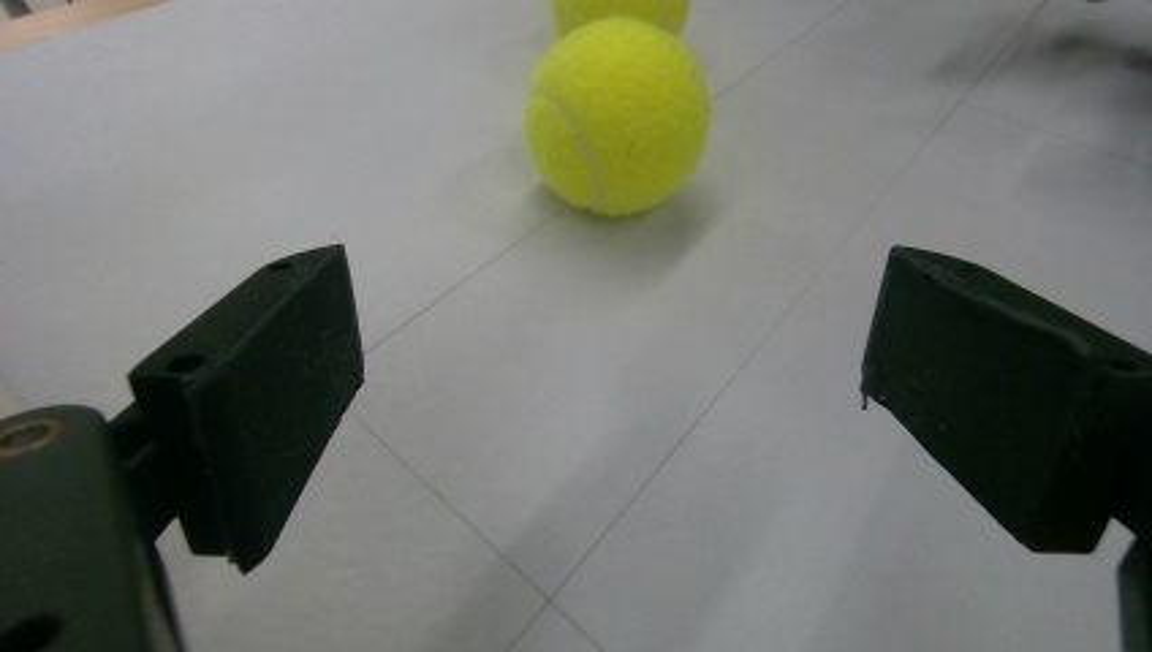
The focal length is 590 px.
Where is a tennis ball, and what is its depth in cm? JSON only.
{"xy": [618, 115], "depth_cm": 18.4}
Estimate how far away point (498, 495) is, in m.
0.148
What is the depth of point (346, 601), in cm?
13.0
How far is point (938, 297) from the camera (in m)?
0.080
